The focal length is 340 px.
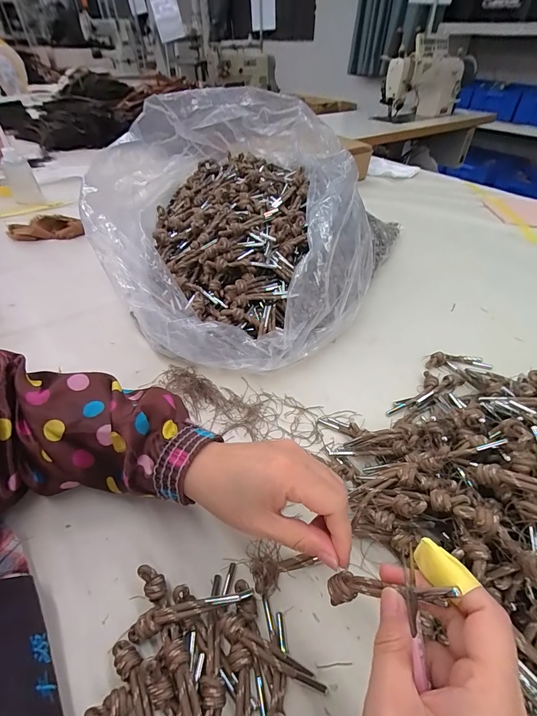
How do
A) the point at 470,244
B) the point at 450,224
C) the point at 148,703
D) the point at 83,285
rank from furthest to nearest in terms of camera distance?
1. the point at 450,224
2. the point at 470,244
3. the point at 83,285
4. the point at 148,703

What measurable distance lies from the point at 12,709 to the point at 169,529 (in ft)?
0.450

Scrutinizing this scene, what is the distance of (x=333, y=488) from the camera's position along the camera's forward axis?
0.212m

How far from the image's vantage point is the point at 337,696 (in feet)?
0.702

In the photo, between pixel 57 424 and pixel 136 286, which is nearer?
pixel 57 424

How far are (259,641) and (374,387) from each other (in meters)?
0.300

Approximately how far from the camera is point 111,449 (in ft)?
0.878

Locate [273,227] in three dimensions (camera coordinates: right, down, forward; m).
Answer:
(0.007, -0.179, 0.488)

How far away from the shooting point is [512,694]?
0.127 meters

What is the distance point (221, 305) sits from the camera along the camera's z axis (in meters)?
0.454

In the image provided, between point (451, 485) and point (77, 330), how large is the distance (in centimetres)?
51.0

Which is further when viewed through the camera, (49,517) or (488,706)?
(49,517)

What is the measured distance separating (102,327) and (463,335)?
20.85 inches

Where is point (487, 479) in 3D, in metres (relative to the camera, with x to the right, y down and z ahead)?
(0.169, 0.094, 0.258)

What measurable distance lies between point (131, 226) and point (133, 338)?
18.8cm

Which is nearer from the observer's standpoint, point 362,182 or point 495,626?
point 495,626

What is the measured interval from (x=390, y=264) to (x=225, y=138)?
1.277 ft

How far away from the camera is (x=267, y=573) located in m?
0.253

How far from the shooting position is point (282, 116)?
0.582 metres

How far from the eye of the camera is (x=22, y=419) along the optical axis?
0.271m

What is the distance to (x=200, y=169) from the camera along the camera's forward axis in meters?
0.695

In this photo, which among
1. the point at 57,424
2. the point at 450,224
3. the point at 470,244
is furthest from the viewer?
the point at 450,224

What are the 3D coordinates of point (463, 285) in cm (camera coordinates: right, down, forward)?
(33.8, -12.4, 60.5)
